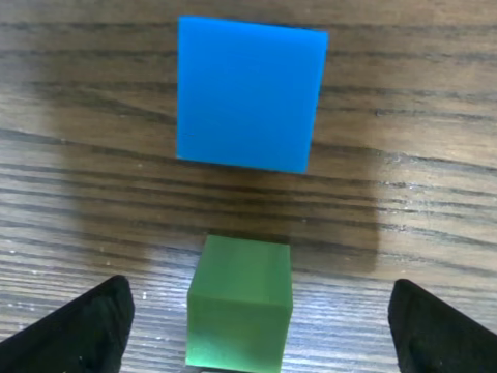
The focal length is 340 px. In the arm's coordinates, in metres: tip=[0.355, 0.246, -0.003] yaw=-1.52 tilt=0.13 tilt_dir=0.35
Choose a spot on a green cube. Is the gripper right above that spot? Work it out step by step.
Green cube: pixel (238, 300)
Where the gripper would land: (259, 294)
Gap right in the picture ≈ -0.004 m
Gap up in the picture ≈ 0.010 m
Picture right, in the arm's axes = (cos(yaw), sin(yaw)) = (cos(-1.52), sin(-1.52)) = (0.051, -0.999)
Picture up, in the arm's axes = (-sin(yaw), cos(yaw)) = (0.999, 0.051)
Move = gap right × picture right + gap up × picture up = -0.004 × (0.051, -0.999) + 0.010 × (0.999, 0.051) = (0.010, 0.005) m
New position = tip + move = (0.355, 0.246) + (0.010, 0.005) = (0.365, 0.251) m
Distance to move = √(0.010² + 0.005²) = 0.011 m
Lined up (within 0.02 m)? 0.011 < 0.02, so yes
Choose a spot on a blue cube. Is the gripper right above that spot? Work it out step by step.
Blue cube: pixel (252, 93)
Where the gripper would land: (259, 294)
Gap right in the picture ≈ -0.001 m
Gap up in the picture ≈ 0.059 m
Picture right, in the arm's axes = (cos(yaw), sin(yaw)) = (cos(-1.52), sin(-1.52)) = (0.051, -0.999)
Picture up, in the arm's axes = (-sin(yaw), cos(yaw)) = (0.999, 0.051)
Move = gap right × picture right + gap up × picture up = -0.001 × (0.051, -0.999) + 0.059 × (0.999, 0.051) = (0.059, 0.004) m
New position = tip + move = (0.355, 0.246) + (0.059, 0.004) = (0.414, 0.250) m
Distance to move = √(0.059² + 0.004²) = 0.059 m
Lined up (within 0.02 m)? 0.059 ≥ 0.02, so no
